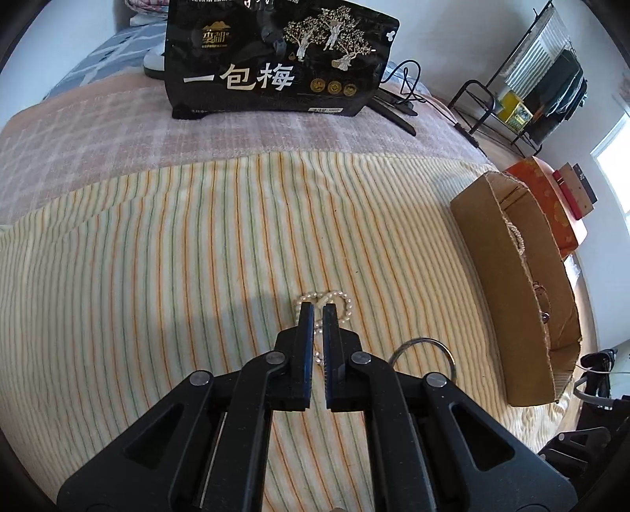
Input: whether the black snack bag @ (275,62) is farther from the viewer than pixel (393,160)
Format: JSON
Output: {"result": false}
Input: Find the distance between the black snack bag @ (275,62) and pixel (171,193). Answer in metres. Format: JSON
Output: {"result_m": 0.16}
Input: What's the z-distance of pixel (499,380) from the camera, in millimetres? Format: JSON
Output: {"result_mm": 169}
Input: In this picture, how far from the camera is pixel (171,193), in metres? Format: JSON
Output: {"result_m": 0.16}
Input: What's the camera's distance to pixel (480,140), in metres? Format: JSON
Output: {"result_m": 1.42}
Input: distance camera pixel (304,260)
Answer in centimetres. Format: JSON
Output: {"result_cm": 17}
